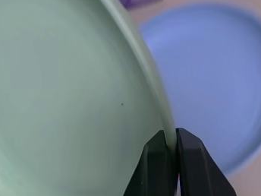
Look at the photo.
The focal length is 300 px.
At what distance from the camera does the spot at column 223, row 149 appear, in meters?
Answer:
approximately 0.265 meters
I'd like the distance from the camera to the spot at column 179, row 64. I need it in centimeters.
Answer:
approximately 32.3 centimeters
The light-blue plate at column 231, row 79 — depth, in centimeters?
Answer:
approximately 29.0 centimeters
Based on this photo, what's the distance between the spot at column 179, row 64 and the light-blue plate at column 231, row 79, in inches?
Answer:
approximately 2.4 inches
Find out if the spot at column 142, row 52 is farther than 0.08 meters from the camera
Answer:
yes
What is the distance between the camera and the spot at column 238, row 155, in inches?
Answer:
approximately 9.9 inches
